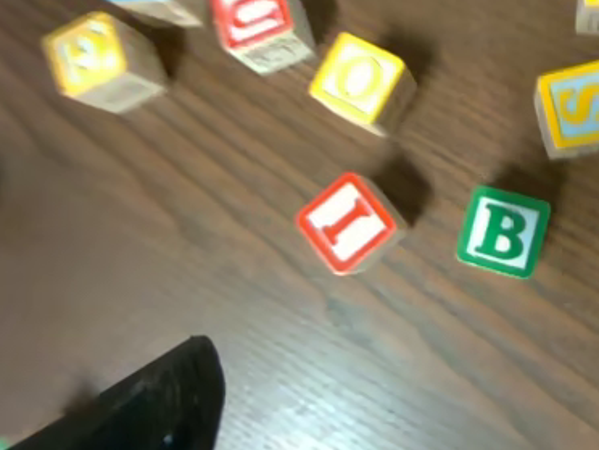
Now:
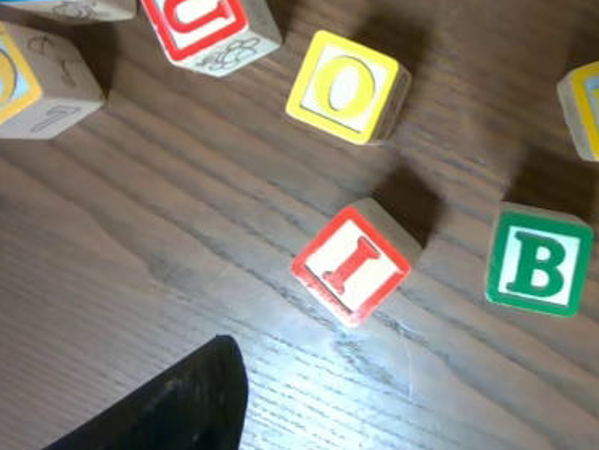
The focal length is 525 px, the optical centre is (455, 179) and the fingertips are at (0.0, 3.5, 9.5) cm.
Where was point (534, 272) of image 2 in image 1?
[498, 238]
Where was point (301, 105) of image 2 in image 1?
[323, 89]
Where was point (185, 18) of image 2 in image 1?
[244, 18]
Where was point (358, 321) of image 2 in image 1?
[346, 270]
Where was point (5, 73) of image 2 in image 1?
[99, 50]
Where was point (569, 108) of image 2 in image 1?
[540, 114]
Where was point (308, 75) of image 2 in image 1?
[330, 66]
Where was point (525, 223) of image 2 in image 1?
[494, 196]
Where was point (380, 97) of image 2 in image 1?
[387, 88]
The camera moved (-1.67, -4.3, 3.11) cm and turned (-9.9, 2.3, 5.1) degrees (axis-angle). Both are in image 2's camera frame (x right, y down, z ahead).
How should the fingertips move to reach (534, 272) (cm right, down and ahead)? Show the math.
Same point in image 1: (498, 238)
Lens distortion: small
Corrected for the turn = (498, 238) rotated by (9.9, -2.3, -5.1) degrees = (478, 144)
Shift in y = 144 - 272 = -128 px
Pixels from centre = 144 - 179 = -35 px
Depth = (focal length * move down - pixels from centre * move ahead) / shift = (525 * (-4.3) - (-35) * 3.11) / (-128) = (-2257.5 - (-108.85)) / (-128) = -2148.65 / (-128) = 16.8 cm
Right of the camera = (x - centre x) * depth / focal length = (534 - 455) * 16.8 / 525 = 2.5 cm
Down from the camera = (y - centre y) * depth / focal length = (272 - 179) * 16.8 / 525 = 3.0 cm
From the fingertips = (right, down, depth) - fingertips = (2.5, 3.0, 16.8) - (0.0, 3.5, 9.5) = (2.5, -0.5, 7.3) cm
Between the fingers? no
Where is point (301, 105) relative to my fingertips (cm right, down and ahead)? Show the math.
Same point in image 1: (323, 89)
Lens distortion: small
Corrected for the turn = (323, 89) rotated by (9.9, -2.3, -5.1) degrees = (282, 4)
Shift in y = 4 - 105 = -101 px
Pixels from centre = 4 - 179 = -175 px
Depth = (focal length * move down - pixels from centre * move ahead) / shift = (525 * (-4.3) - (-175) * 3.11) / (-101) = (-2257.5 - (-544.25)) / (-101) = -1713.25 / (-101) = 17.0 cm
Right of the camera = (x - centre x) * depth / focal length = (301 - 455) * 17.0 / 525 = -5.0 cm
Down from the camera = (y - centre y) * depth / focal length = (105 - 179) * 17.0 / 525 = -2.4 cm
From the fingertips = (right, down, depth) - fingertips = (-5.0, -2.4, 17.0) - (0.0, 3.5, 9.5) = (-5.0, -5.9, 7.5) cm
Between the fingers? no
